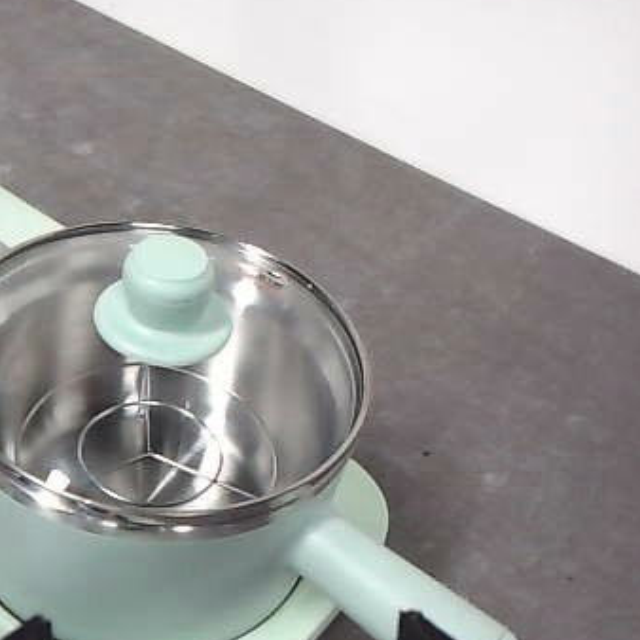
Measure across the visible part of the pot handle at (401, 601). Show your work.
Physical size ≈ 2.8 cm
Edges: (377, 638), (421, 572)
Size in the image = sqrt((421 - 377)^2 + (638 - 572)^2) = 79 px
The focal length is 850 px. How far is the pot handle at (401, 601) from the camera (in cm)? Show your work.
Distance = focal length * physical size / size in the image = 850 * 2.8 / 79 = 30.1 cm
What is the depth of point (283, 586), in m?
0.335
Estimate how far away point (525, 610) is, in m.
0.439
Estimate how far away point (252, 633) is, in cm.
34.5
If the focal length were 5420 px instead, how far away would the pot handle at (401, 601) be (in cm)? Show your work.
Distance = focal length * physical size / size in the image = 5420 * 2.8 / 79 = 192.1 cm
